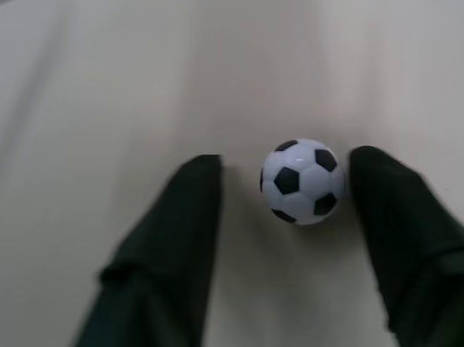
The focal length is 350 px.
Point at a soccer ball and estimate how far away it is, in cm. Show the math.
Location: (304, 182)
Endpoints: (280, 144), (324, 218)
Apparent span = √((324 − 280)² + (218 − 144)²) = 86 px
True span ≈ 2.2 cm
Depth = focal length × true span / apparent span = 350 × 2.2 / 86 = 9.0 cm
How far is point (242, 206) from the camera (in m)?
0.098
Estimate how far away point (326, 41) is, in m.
0.122
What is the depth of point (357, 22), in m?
0.126
